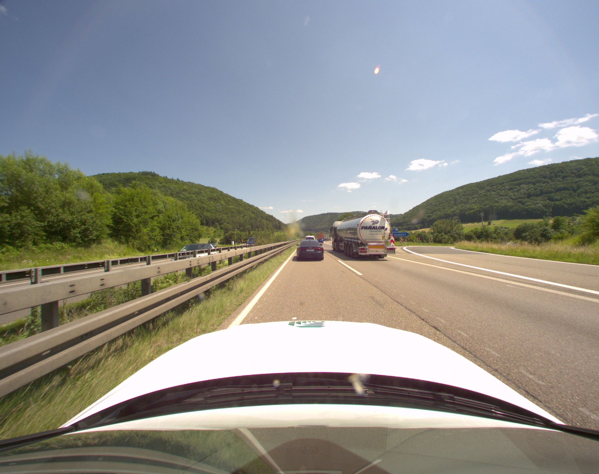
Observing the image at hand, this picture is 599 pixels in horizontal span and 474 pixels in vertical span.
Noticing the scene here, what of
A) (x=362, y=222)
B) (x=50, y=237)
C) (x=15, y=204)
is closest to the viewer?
(x=362, y=222)

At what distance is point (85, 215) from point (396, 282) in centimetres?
3916

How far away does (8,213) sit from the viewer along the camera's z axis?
67.5ft

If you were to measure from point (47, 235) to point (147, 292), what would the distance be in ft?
107

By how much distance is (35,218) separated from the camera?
20531 millimetres

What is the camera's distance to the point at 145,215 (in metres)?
36.3

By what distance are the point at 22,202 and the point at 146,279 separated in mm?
29691

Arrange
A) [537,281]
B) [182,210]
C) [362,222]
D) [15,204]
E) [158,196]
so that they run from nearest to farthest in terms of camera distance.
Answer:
1. [537,281]
2. [362,222]
3. [15,204]
4. [158,196]
5. [182,210]

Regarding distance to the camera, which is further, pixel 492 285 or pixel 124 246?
pixel 124 246

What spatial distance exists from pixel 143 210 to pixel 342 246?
31.0 m

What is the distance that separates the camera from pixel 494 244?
22.1m

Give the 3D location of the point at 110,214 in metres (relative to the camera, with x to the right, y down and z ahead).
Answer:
(-25.57, -2.81, 29.68)

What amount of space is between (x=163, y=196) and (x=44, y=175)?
23.5 metres

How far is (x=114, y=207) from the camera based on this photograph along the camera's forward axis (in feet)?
113

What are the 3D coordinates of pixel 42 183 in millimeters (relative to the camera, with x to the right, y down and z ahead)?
(-25176, -4990, 21633)

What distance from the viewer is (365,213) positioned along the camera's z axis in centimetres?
1478

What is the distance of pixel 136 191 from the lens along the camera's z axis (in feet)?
111

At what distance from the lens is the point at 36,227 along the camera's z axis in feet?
71.7

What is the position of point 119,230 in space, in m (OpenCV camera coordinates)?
(-29.34, -0.84, 35.72)

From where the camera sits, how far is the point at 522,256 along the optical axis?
16.5 m

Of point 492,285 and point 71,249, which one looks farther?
point 71,249

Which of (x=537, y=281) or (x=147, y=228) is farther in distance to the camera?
(x=147, y=228)

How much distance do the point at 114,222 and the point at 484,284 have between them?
42.3m
